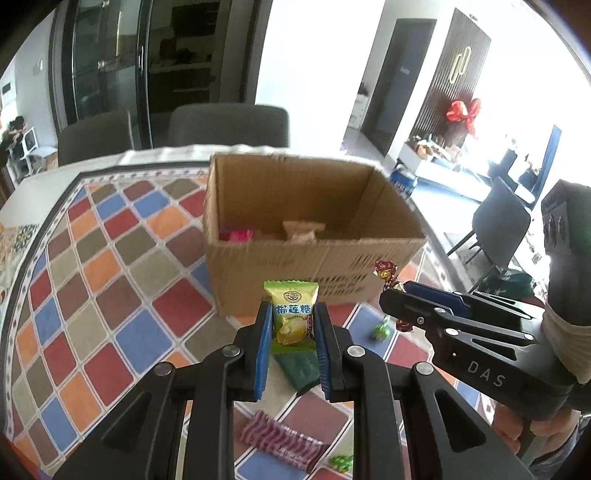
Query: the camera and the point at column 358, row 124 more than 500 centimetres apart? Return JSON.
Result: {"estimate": false}
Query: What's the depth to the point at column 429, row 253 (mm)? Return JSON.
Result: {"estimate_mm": 431}
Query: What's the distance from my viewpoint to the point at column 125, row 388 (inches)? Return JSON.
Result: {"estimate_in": 7.2}
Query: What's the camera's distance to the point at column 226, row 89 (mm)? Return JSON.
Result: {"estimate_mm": 1144}
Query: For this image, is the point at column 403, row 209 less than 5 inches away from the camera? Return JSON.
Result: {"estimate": false}
